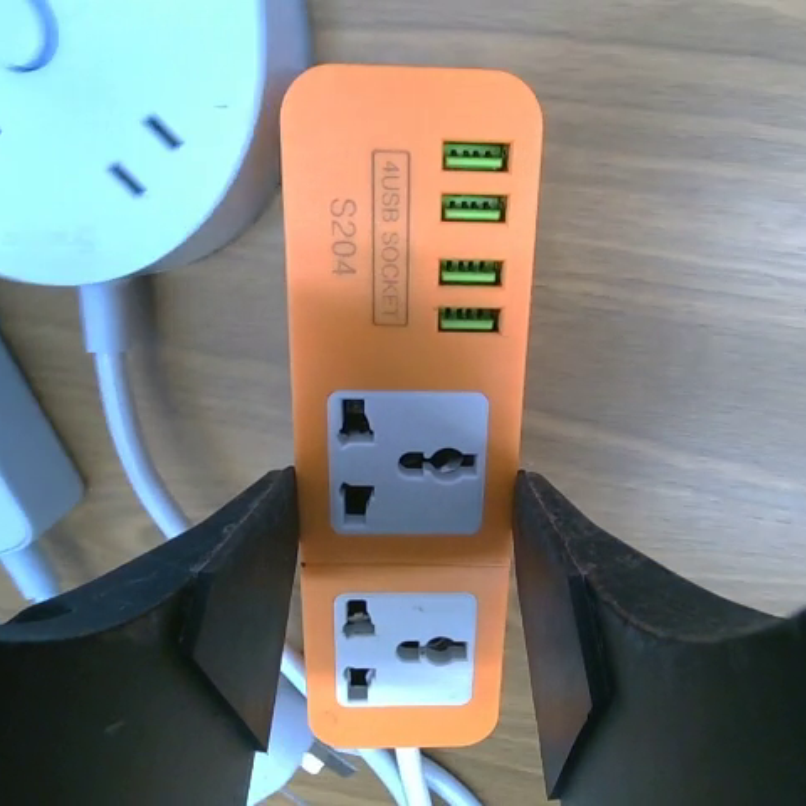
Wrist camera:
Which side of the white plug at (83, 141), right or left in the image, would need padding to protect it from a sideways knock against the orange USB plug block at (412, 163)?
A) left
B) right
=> B) right
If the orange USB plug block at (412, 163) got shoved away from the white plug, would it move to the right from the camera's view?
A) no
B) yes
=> B) yes
